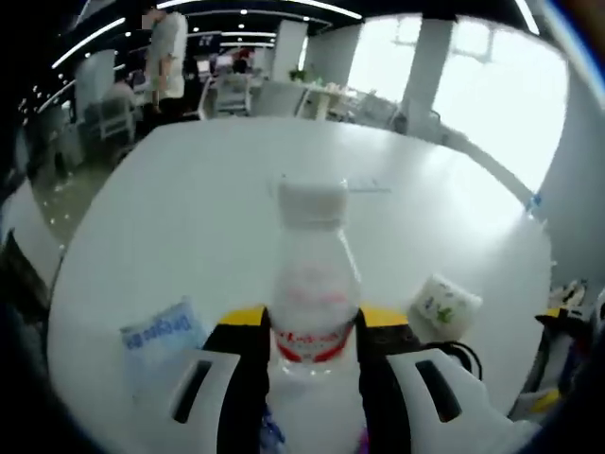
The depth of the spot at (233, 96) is 84in.
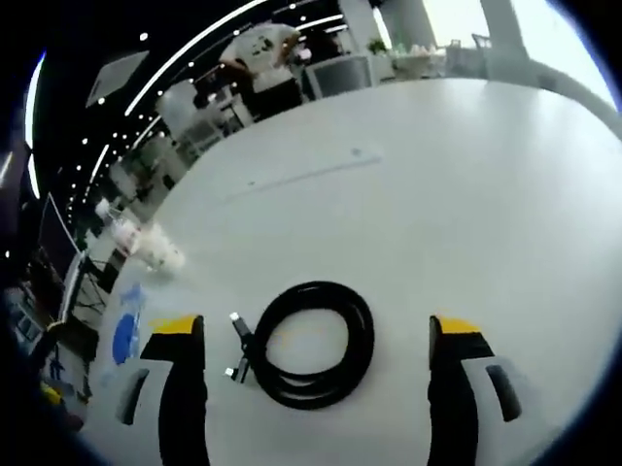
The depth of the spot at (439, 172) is 9in.
